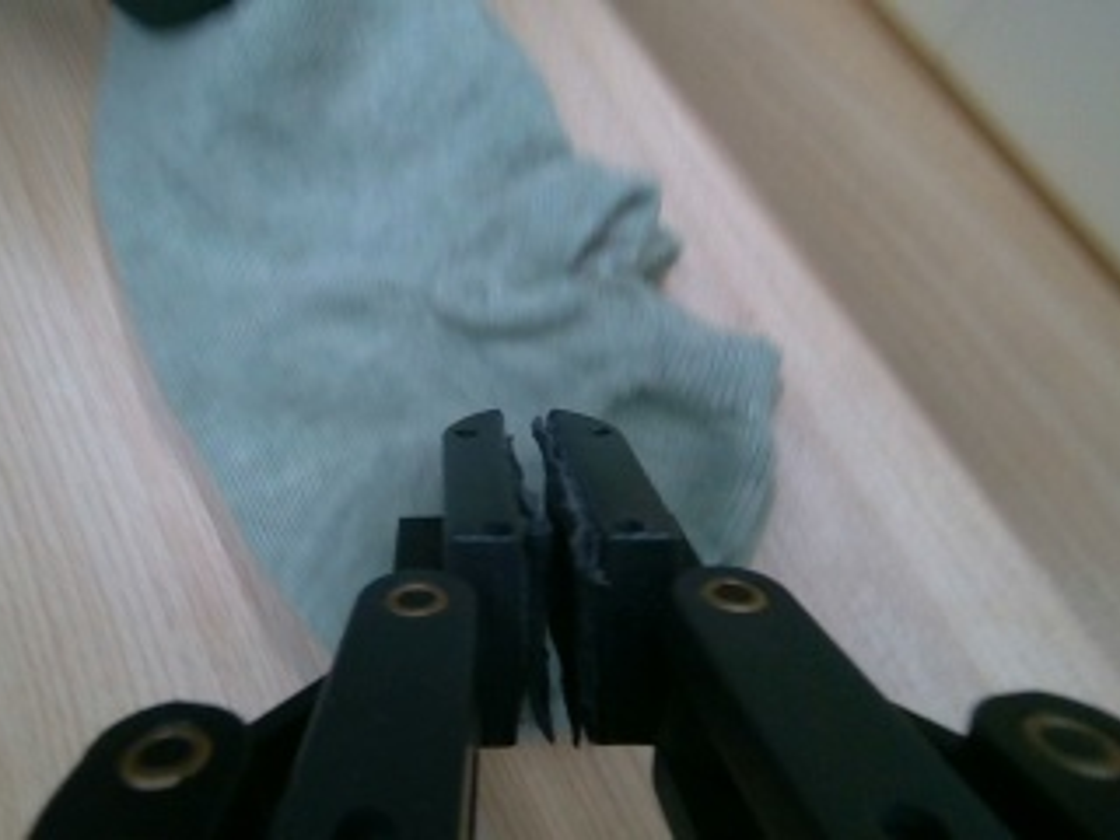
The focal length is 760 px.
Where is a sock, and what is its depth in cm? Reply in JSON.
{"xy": [386, 264], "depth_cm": 11.9}
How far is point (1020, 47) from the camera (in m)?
0.124
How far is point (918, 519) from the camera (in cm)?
12.1
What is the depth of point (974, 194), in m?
0.138
